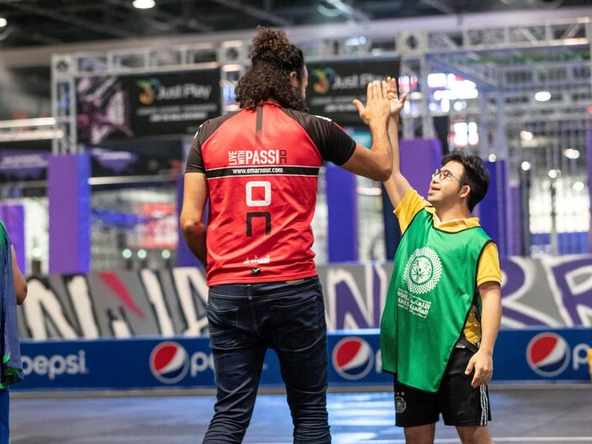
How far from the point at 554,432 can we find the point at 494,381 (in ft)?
11.5

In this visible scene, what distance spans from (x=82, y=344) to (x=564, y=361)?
5.17 meters

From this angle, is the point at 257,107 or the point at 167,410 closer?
the point at 257,107

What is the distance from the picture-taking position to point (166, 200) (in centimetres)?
3387

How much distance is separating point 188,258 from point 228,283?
39.7 ft

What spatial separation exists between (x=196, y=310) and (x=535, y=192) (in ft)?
43.2

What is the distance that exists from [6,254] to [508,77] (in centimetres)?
2085

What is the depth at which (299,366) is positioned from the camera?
3.49 m

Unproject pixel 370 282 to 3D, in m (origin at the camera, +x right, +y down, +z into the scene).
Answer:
(0.88, 0.72, 12.37)

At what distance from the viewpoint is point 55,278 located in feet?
42.6

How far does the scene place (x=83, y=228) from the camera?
15504 millimetres

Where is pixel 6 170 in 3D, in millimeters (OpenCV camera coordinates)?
(-6811, -1213, 24499)

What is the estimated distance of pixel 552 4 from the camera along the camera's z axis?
2233 centimetres

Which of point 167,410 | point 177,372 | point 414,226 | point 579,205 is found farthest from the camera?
point 579,205

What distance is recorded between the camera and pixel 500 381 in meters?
10.5

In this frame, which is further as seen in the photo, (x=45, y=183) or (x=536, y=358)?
(x=45, y=183)

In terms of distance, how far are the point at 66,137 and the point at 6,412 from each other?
13432mm

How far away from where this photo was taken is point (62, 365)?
38.2 ft

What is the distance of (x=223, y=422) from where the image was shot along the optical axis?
348 centimetres

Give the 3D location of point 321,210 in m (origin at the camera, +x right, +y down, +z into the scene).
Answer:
(0.71, -0.32, 28.71)

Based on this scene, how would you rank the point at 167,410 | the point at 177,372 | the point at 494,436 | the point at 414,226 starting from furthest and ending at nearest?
the point at 177,372 → the point at 167,410 → the point at 494,436 → the point at 414,226

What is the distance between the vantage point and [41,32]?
85.3 ft

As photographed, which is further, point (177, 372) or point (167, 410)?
point (177, 372)
